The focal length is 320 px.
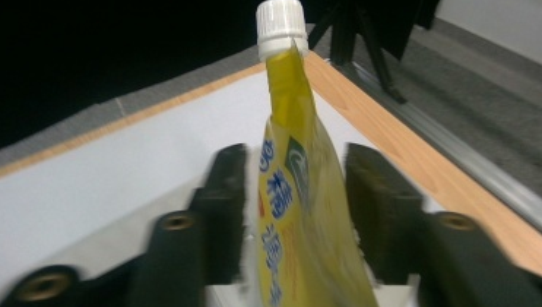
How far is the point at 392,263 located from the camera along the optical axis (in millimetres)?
76

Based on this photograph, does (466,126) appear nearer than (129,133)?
No

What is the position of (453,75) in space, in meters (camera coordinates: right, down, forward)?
(0.797, -0.341, 1.381)

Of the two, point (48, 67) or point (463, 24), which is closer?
point (48, 67)

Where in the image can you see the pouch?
(303,218)

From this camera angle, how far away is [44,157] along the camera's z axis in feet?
1.18

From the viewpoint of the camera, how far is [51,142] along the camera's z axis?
1236 mm

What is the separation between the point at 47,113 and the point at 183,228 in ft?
4.25

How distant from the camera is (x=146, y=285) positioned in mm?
51

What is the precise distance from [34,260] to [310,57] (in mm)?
408

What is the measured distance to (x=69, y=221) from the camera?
0.30m

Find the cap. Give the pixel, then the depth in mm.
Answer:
(281,24), 98 mm

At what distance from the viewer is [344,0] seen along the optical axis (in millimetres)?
1259

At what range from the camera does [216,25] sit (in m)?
1.20

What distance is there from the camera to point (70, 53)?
3.286 ft

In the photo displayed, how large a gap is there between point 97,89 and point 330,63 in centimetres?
99.9

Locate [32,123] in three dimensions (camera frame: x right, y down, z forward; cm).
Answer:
(-83.4, -10.5, 109.7)

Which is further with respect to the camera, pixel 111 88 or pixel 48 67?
pixel 111 88

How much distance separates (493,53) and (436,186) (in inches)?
56.33
